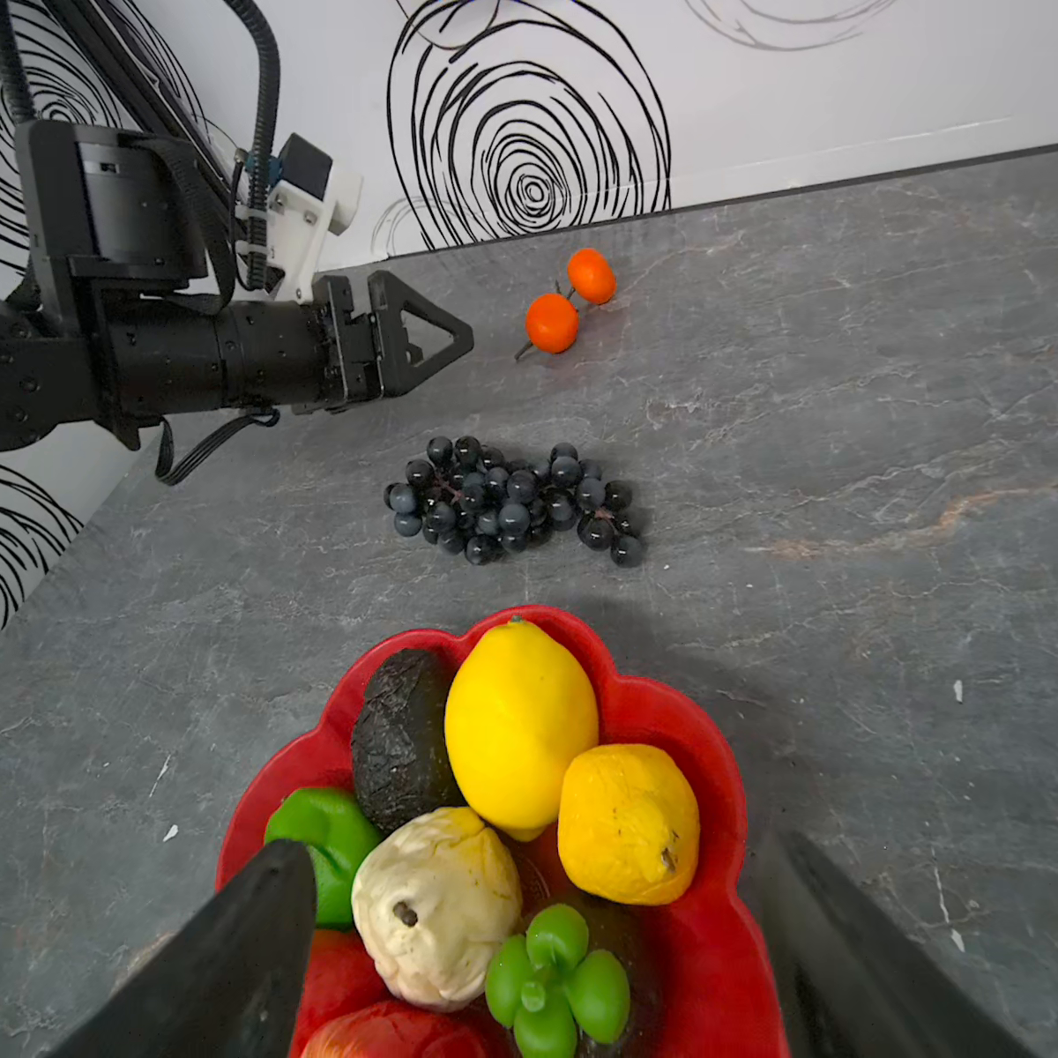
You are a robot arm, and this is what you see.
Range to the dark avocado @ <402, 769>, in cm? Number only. 26.8
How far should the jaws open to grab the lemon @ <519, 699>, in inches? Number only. 2.4
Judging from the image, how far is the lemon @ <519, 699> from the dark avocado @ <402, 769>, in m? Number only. 0.067
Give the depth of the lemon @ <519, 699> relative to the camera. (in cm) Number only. 24.8
